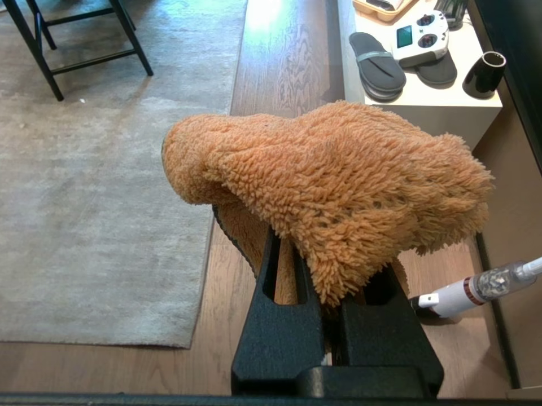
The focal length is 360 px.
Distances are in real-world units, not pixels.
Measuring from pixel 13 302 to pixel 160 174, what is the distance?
0.622 metres

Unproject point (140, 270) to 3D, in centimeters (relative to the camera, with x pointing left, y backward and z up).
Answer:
(43.4, -119.6, -22.4)

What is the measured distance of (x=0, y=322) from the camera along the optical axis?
112.4cm

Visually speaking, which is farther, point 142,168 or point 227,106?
point 227,106

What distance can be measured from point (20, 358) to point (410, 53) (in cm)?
145.2

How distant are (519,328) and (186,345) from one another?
94.7 cm

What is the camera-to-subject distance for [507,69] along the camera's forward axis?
1054 mm

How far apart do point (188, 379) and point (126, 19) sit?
4.524 feet

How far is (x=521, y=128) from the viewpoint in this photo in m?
0.986

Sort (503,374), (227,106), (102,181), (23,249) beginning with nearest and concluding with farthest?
(503,374)
(23,249)
(102,181)
(227,106)

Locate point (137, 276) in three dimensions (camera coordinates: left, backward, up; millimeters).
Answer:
(440, -1188, -241)

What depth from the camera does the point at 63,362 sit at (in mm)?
1064

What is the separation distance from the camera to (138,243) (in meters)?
1.246

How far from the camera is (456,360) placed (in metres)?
1.031

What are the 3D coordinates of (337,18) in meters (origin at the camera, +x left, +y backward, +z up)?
(-0.345, -1.872, 0.972)

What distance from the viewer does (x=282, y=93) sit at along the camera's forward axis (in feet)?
5.251

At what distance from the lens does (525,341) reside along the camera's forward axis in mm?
923

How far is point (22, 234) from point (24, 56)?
39.33 inches

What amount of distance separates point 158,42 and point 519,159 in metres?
1.636

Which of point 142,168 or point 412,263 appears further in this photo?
point 142,168

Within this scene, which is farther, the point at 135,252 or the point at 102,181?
the point at 102,181

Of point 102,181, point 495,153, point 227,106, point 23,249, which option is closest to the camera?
point 495,153

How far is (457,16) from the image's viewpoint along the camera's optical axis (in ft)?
3.722
